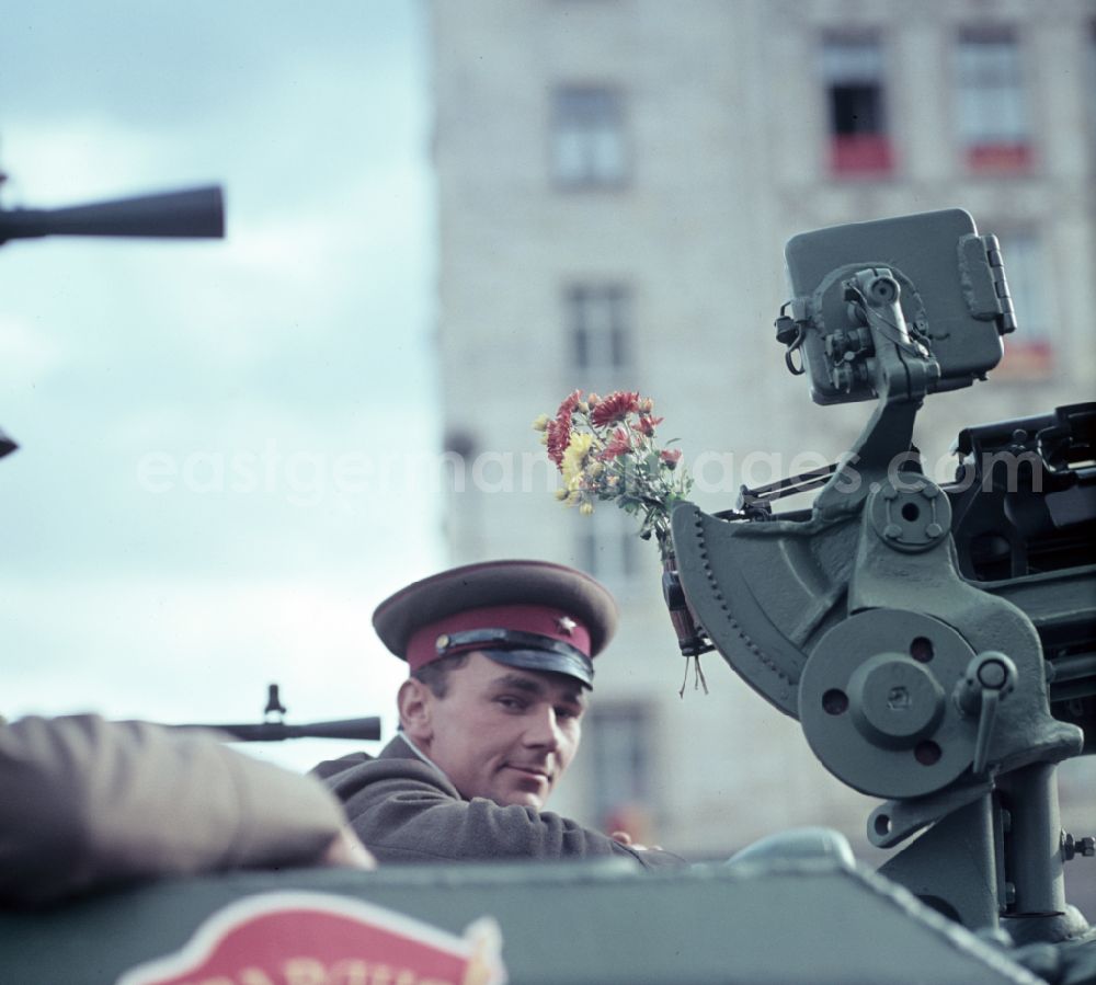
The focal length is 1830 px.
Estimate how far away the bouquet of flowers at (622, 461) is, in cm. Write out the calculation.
Opposite edges: (640, 394), (641, 538)
Physical size ≈ 24.5 cm
Size in the image = √((641 - 640)² + (538 - 394)²) = 144 px
Depth = focal length × physical size / size in the image = 1830 × 24.5 / 144 = 311.4 cm
